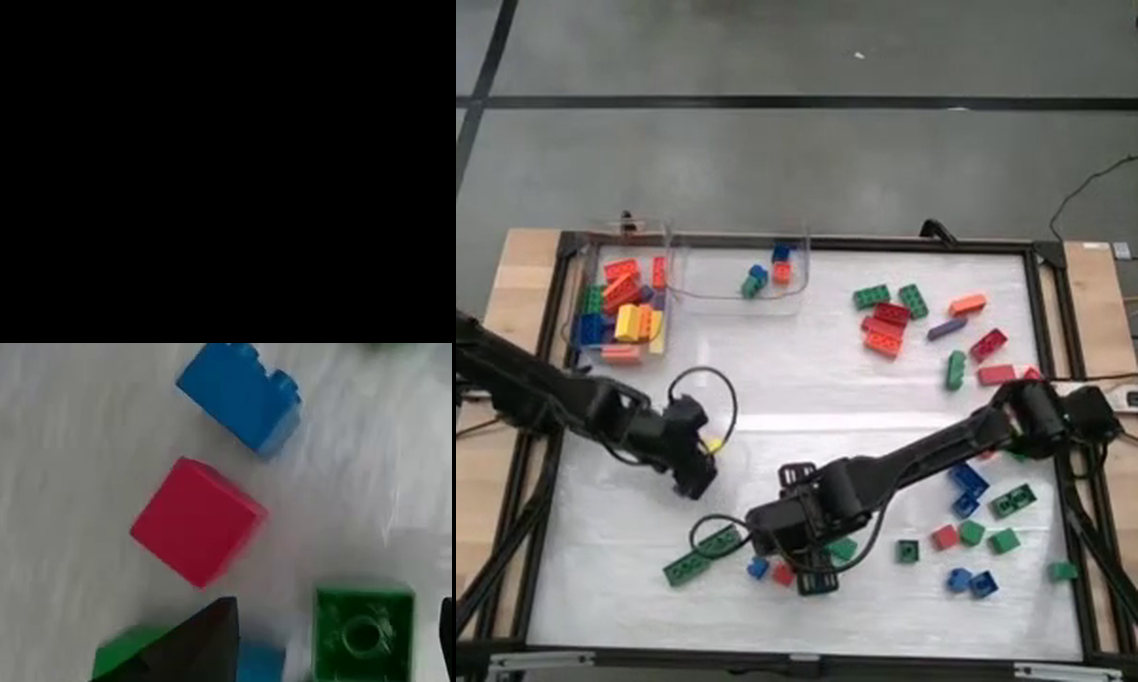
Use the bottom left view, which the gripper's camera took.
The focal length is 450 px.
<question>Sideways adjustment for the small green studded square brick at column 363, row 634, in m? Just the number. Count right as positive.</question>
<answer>0.011</answer>
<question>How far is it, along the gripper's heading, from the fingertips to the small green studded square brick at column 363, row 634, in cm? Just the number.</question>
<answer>2.8</answer>
